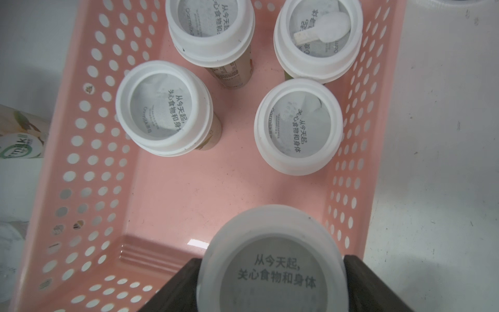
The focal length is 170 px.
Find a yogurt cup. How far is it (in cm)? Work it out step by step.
Location: (210, 27)
Edge pixels: (174, 44), (250, 44)
Size in the image = 250 − 174 = 76 px
Actual size ≈ 6.4 cm
Distance from the camera = focal length × actual size / size in the image = 170 × 6.4 / 76 = 14.3 cm
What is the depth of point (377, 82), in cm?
14.0
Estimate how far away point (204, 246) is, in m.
0.208
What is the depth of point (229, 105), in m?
0.213
